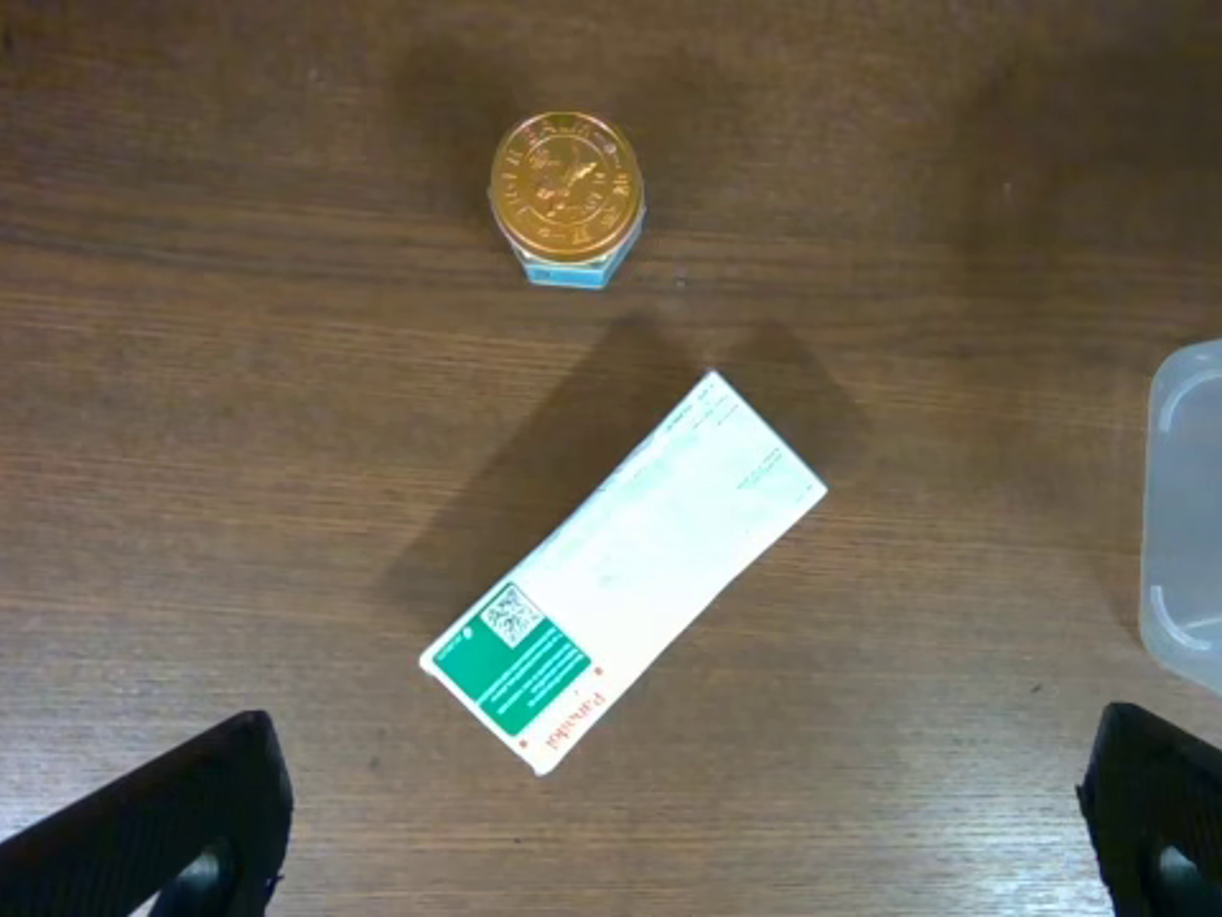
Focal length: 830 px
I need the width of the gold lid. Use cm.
3.9 centimeters.
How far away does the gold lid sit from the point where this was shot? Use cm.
21.7 centimeters.
